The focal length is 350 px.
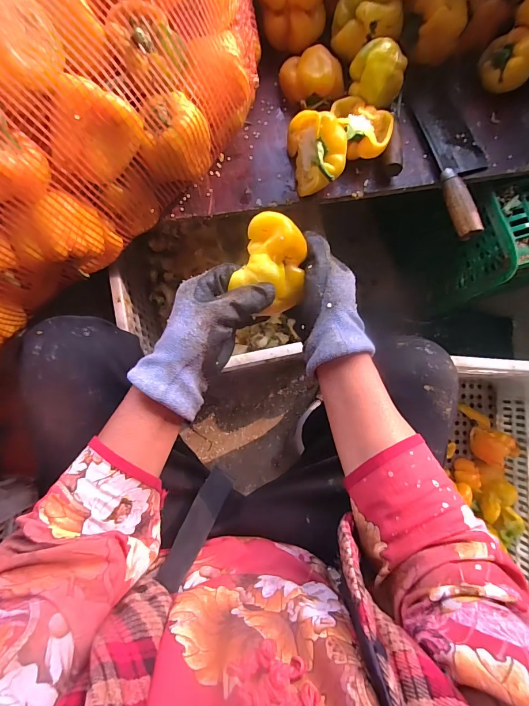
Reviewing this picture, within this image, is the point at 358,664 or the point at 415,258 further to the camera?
the point at 415,258

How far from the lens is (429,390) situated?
38.6cm

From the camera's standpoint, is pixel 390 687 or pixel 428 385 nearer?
pixel 390 687

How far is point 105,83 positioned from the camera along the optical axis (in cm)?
32.3

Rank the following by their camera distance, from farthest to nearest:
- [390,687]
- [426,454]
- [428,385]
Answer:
1. [428,385]
2. [426,454]
3. [390,687]

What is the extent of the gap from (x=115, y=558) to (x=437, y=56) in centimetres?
70.1

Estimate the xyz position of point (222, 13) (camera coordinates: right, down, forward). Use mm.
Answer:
(-43, -346, 361)

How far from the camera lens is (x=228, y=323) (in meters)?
0.31

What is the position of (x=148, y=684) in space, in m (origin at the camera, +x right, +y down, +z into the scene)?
(-0.060, 0.170, 0.182)

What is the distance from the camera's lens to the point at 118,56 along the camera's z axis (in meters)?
0.32

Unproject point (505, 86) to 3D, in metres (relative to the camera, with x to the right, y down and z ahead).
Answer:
(0.342, -0.379, 0.504)

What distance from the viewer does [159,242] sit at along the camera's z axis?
0.73 meters

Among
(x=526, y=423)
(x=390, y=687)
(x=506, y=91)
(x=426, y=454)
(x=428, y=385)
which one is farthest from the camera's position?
(x=526, y=423)

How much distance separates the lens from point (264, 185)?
19.99 inches

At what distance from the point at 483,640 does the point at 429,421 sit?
0.679ft

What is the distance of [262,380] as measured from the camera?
842 millimetres

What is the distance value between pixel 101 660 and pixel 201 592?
0.322 feet

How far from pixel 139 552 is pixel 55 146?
0.36 m

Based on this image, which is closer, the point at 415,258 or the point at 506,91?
the point at 506,91

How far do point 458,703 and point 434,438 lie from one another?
0.25 meters

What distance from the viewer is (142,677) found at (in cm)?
18.5

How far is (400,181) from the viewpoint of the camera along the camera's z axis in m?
0.51

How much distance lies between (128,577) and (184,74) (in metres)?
0.45
